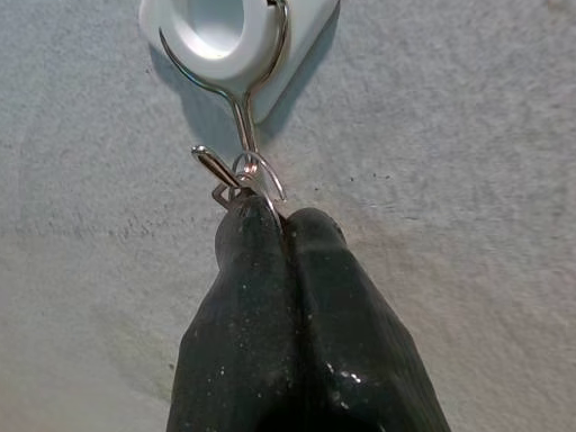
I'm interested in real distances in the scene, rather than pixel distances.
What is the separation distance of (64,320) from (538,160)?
0.22 meters

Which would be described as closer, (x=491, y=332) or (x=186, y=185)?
(x=491, y=332)

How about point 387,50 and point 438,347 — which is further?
point 438,347

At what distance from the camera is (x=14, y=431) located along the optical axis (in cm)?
43.1

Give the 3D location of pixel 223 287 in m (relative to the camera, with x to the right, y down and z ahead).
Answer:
(-0.010, 0.011, 0.071)

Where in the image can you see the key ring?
(254, 177)

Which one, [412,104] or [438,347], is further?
[438,347]

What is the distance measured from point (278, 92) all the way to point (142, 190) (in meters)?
0.07

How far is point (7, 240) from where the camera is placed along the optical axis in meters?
0.22

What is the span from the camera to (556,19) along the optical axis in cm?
7.4

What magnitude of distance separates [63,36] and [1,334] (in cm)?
24.6

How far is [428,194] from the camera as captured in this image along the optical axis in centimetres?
9.8

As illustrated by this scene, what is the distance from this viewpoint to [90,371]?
236mm

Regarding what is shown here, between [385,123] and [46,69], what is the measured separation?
0.11 m

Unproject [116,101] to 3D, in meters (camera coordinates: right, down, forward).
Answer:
(-0.051, -0.034, 0.132)

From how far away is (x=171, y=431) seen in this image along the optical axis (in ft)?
0.17

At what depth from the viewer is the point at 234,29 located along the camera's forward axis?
0.09 m

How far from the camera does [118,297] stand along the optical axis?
0.602ft
